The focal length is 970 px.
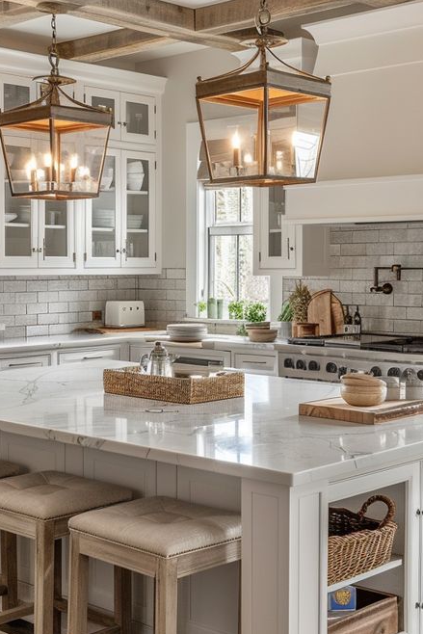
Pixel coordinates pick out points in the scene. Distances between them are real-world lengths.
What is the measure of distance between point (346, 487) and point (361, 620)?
0.47m

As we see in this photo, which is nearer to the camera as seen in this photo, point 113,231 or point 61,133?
point 61,133

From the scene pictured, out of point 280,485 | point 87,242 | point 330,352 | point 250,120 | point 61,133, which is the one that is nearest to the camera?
point 280,485

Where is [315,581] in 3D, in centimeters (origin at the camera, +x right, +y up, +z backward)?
(29, -74, -276)

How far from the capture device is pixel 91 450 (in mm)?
3652

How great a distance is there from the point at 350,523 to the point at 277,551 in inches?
25.0

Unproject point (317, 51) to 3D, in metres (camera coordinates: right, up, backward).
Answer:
(0.65, 1.64, -5.95)

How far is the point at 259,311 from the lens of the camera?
678 cm

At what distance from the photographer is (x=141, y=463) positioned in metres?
3.50

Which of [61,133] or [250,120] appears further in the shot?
[61,133]

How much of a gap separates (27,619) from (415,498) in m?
1.66

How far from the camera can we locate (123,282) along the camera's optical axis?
7.78 meters

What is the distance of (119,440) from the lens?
9.83ft

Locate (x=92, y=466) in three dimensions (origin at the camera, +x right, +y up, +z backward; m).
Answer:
(-0.45, -0.57, -3.67)

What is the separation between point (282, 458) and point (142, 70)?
5446 mm

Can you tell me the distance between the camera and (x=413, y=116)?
5.38m

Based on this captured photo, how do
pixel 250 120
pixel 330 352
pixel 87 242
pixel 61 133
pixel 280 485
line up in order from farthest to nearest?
pixel 87 242 > pixel 330 352 > pixel 61 133 > pixel 250 120 > pixel 280 485

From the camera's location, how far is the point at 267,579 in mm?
2737

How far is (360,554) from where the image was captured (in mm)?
3000

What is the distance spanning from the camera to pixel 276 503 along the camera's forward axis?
2.69 metres

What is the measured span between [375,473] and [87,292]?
15.5 ft

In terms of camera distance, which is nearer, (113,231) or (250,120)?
(250,120)

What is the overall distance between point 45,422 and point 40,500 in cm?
26
